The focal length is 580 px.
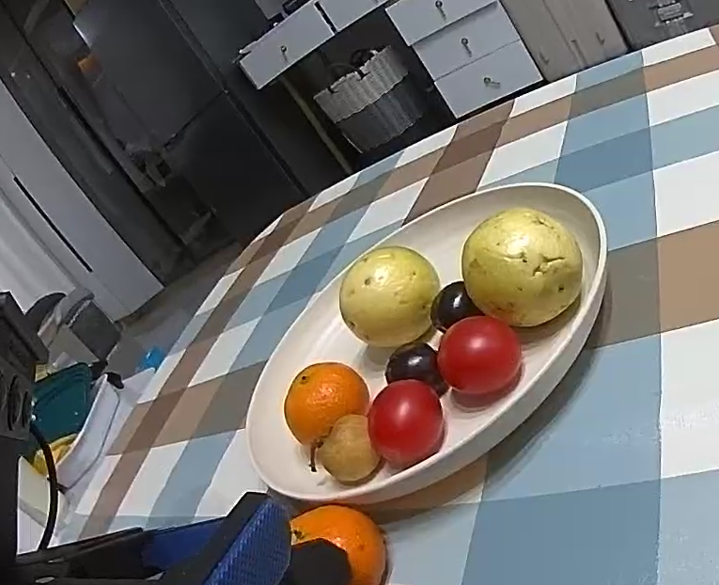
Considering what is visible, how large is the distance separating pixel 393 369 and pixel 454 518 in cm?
7.2

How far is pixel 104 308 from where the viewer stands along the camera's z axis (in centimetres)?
394.0

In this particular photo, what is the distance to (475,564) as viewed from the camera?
0.558 ft

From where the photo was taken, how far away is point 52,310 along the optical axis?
209.6cm

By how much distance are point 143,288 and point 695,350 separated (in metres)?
3.87

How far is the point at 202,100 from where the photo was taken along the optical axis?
2.40 m

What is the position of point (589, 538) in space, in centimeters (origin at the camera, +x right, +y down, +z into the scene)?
(6.5, 7.3, 15.0)

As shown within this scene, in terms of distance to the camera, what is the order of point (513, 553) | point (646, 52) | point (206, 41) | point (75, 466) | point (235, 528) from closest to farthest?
point (235, 528) → point (513, 553) → point (646, 52) → point (75, 466) → point (206, 41)

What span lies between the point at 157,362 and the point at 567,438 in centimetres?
143.1

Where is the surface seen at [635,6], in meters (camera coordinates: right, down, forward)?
(0.802, -0.936, 1.516)

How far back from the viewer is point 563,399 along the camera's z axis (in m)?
0.20

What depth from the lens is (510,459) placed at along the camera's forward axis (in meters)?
0.20

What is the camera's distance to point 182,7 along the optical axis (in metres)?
2.20

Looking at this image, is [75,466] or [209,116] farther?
[209,116]

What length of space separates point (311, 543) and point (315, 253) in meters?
0.38

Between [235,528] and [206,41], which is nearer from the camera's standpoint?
[235,528]

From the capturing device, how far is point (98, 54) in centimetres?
242.5

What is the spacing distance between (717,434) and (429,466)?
0.09 meters

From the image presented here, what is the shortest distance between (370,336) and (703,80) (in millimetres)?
291

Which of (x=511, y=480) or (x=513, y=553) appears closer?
(x=513, y=553)

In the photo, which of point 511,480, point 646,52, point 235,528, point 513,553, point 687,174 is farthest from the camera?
point 646,52

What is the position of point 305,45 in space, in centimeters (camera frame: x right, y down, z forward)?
(-25.0, -92.9, 206.6)

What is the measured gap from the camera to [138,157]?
9.804ft
